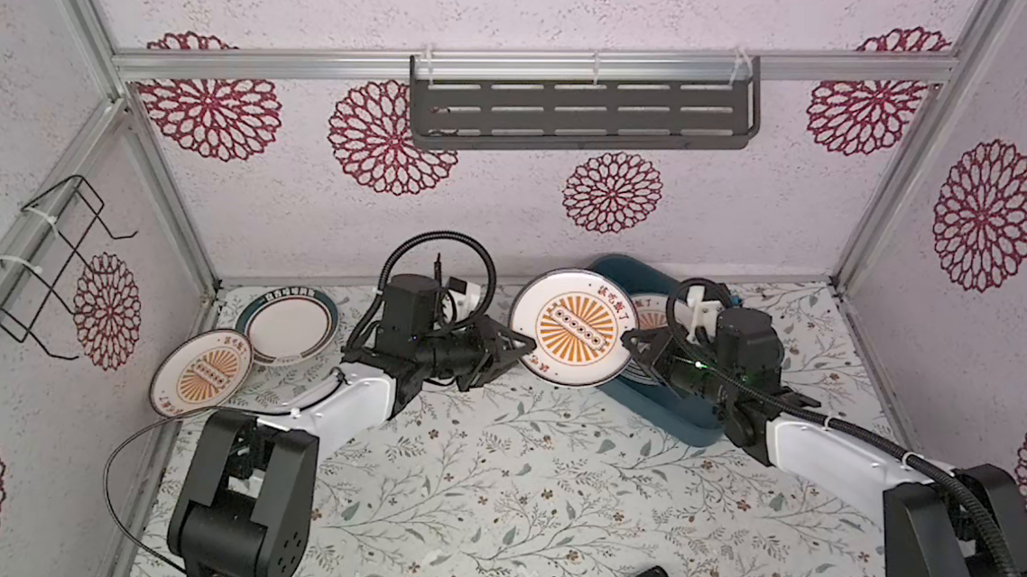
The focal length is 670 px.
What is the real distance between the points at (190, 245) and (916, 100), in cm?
121.1
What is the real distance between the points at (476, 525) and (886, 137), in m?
0.89
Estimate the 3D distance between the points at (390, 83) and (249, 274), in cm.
49.8
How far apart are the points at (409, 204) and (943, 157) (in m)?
0.85
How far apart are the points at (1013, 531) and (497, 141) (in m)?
0.73
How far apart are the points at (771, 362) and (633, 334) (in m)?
0.21
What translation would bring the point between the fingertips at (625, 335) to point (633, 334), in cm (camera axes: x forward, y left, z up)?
-1.4, -0.7, 0.1
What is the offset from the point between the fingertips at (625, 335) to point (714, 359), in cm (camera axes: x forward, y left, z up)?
-15.7, -7.0, -2.9
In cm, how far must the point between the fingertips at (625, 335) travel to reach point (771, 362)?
23.0
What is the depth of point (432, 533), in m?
0.94
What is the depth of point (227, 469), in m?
0.53
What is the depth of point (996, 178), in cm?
91.9
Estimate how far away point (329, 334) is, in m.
1.15
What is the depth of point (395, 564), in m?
0.91
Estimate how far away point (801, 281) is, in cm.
125.3
